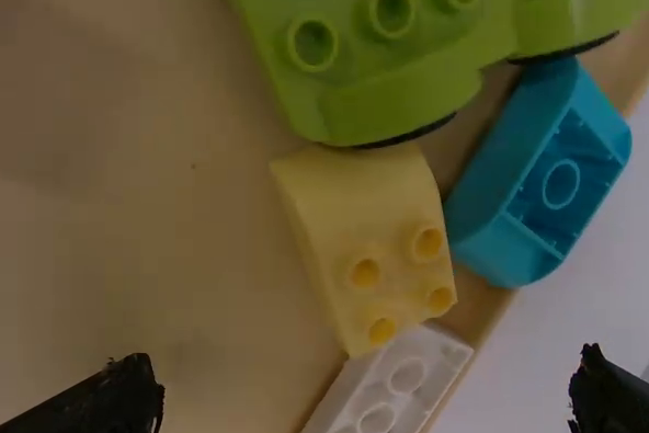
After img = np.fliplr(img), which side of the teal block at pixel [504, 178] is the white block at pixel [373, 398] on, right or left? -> right
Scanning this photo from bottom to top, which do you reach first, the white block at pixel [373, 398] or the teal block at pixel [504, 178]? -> the white block
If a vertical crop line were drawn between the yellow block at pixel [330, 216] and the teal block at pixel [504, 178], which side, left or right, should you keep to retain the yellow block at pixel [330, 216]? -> left
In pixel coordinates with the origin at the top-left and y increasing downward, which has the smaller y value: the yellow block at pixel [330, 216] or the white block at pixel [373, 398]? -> the yellow block
